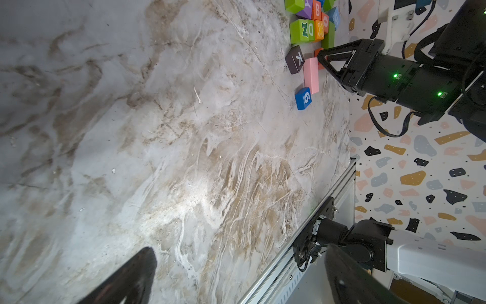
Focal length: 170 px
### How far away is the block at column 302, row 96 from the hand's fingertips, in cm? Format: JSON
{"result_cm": 28.8}

